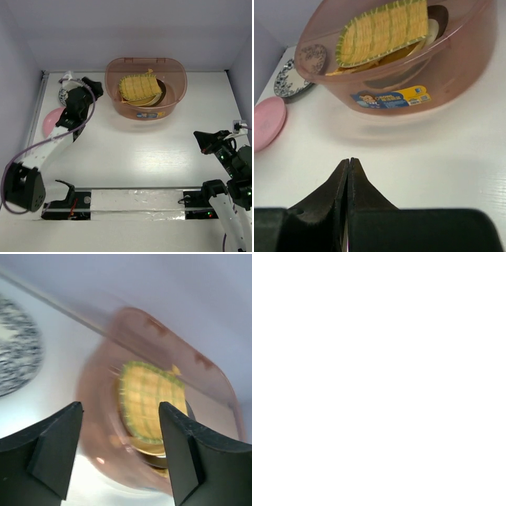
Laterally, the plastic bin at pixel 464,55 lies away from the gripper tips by 16.5 centimetres right.
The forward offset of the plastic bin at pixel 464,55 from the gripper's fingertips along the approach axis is 24.3 centimetres.
